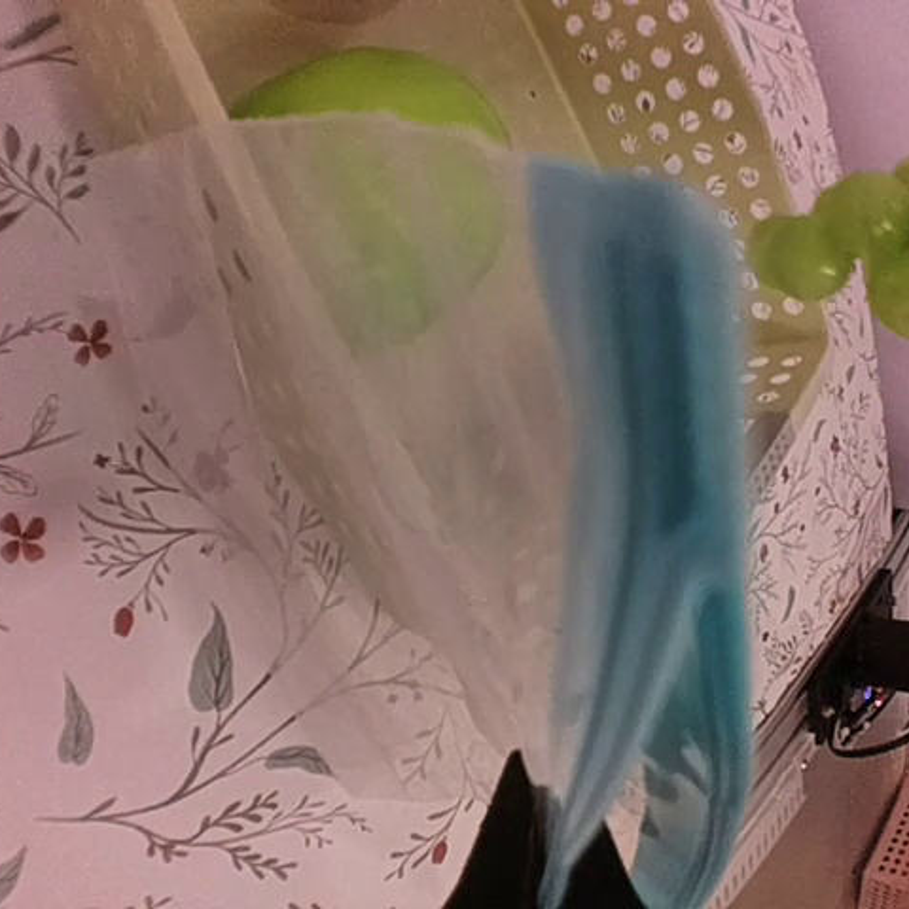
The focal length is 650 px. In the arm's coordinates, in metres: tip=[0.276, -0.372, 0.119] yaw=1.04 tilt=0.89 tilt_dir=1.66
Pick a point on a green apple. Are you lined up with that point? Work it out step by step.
Green apple: pixel (364, 80)
Spot straight below the gripper: (269, 627)
Offset right in the picture ≈ -0.010 m (measured in the arm's xy plane; from this camera angle, the point appears right of the landing spot)
Offset up in the picture ≈ 0.132 m
Picture right, in the arm's axes = (cos(yaw), sin(yaw)) = (cos(1.04), sin(1.04)) = (0.506, 0.862)
Picture up, in the arm's axes = (-sin(yaw), cos(yaw)) = (-0.862, 0.506)
Move = offset right × picture right + offset up × picture up = -0.010 × (0.506, 0.862) + 0.132 × (-0.862, 0.506) = (-0.119, 0.058) m
New position = tip + move = (0.276, -0.372) + (-0.119, 0.058) = (0.157, -0.314) m
Length of the move = √((-0.119)² + 0.058²) = 0.132 m
Lined up (within 0.02 m)? 0.132 ≥ 0.02, so no
